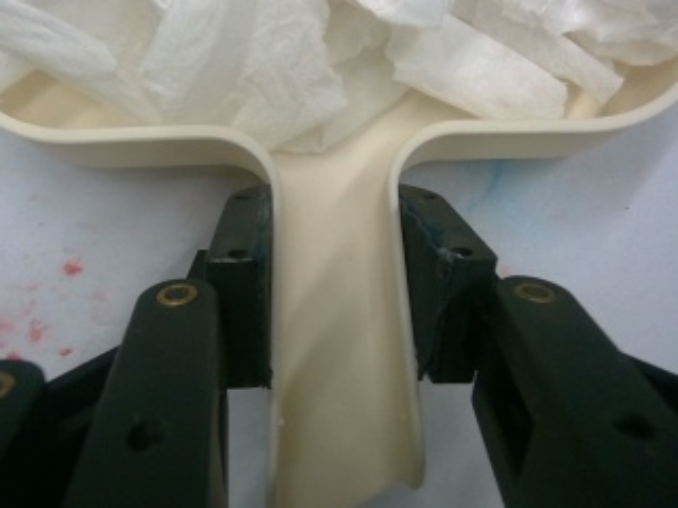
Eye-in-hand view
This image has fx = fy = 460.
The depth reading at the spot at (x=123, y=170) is one hundred twenty millimetres.
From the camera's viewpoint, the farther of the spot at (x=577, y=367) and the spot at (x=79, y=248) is the spot at (x=79, y=248).
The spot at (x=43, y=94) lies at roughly one hundred millimetres from the camera.
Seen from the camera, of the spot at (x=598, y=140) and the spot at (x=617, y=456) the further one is the spot at (x=598, y=140).
